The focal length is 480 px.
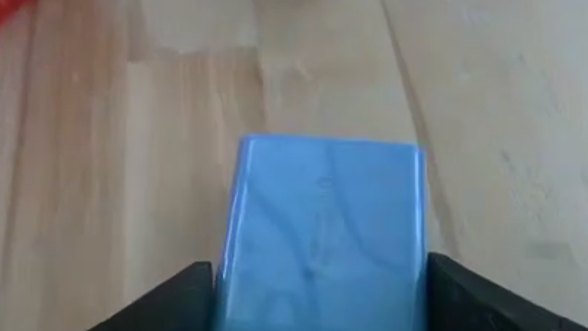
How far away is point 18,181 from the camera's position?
14.0cm

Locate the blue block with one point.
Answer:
(318,260)

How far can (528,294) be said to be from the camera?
12.2 centimetres

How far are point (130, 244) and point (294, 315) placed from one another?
5.9cm

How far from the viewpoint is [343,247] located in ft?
0.330

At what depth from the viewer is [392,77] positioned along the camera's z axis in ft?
0.504

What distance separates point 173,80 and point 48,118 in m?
0.041

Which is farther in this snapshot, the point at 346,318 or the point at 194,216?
the point at 194,216

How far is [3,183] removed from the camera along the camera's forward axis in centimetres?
13.9

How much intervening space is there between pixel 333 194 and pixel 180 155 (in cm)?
5.6

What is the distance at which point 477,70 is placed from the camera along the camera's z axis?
6.07 inches

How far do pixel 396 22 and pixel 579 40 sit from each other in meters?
0.058

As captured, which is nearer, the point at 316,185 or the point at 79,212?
the point at 316,185

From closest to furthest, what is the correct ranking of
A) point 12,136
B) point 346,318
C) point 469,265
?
1. point 346,318
2. point 469,265
3. point 12,136

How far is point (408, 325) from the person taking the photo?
0.093 meters

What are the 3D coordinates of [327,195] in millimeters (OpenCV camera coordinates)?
(7, 7, 106)

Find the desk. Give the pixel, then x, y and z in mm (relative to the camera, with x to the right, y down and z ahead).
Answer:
[539,120], at (73, -13, 145)

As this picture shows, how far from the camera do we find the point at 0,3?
0.520 ft

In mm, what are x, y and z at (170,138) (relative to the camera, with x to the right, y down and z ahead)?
(-38, -8, 145)
